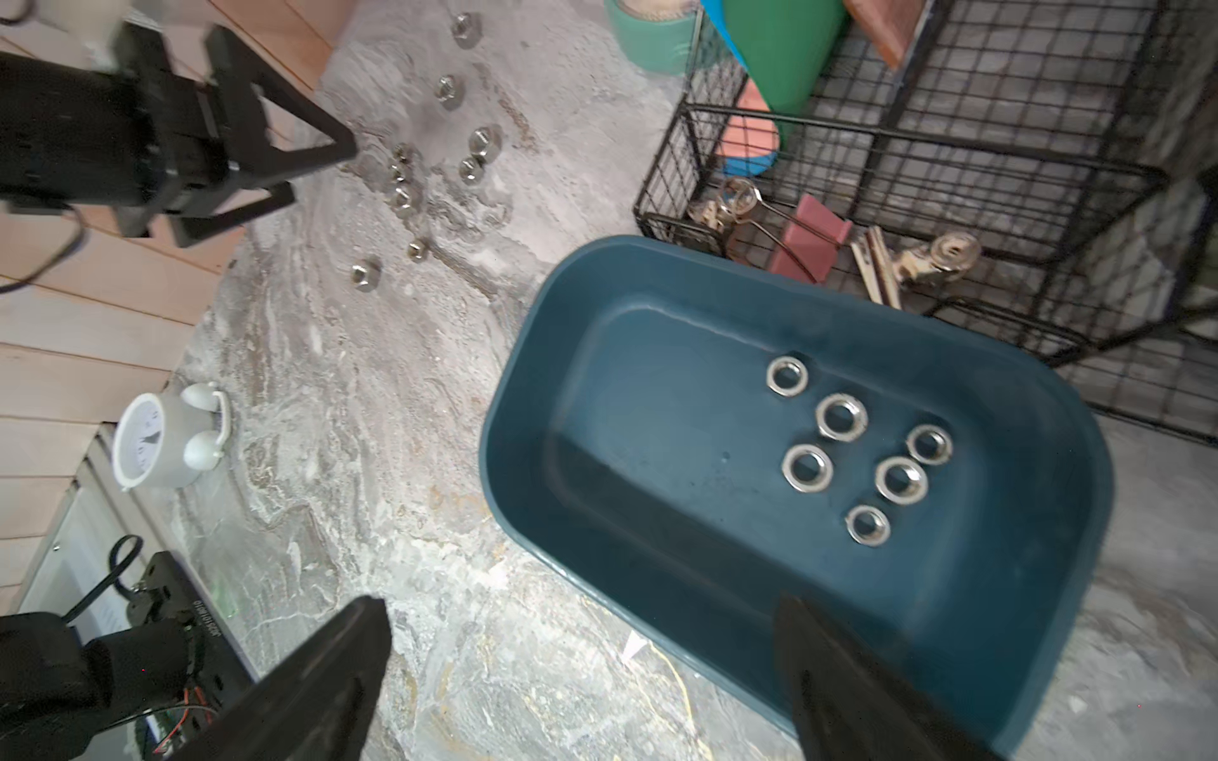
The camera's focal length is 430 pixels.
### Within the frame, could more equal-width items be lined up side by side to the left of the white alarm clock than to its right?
No

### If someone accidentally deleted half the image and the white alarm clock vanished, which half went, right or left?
Left

